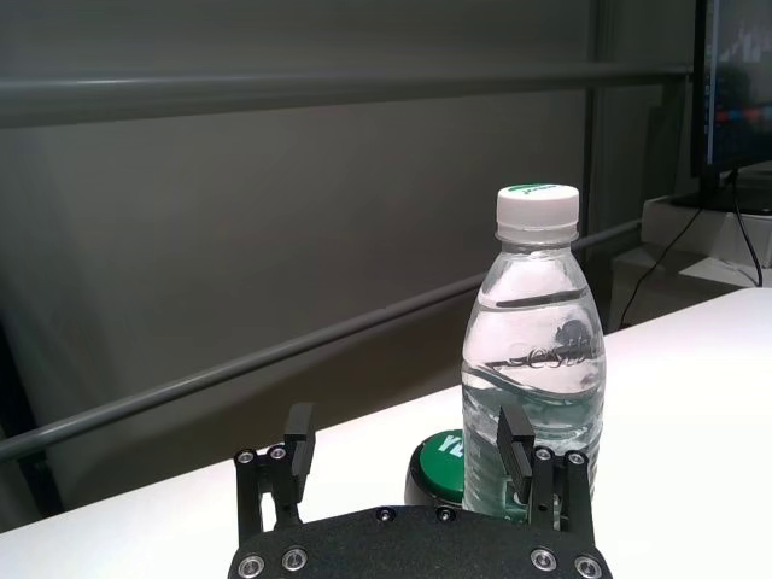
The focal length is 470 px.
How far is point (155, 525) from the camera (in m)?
0.335
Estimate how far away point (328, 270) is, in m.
0.893
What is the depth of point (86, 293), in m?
0.680
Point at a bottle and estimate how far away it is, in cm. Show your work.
Pixel: (532, 349)
Opposite edges: (462, 352), (604, 352)
Size in the image = 604 - 462 = 142 px
Actual size ~ 5.9 cm
Depth = focal length * actual size / size in the image = 470 * 5.9 / 142 = 19.5 cm
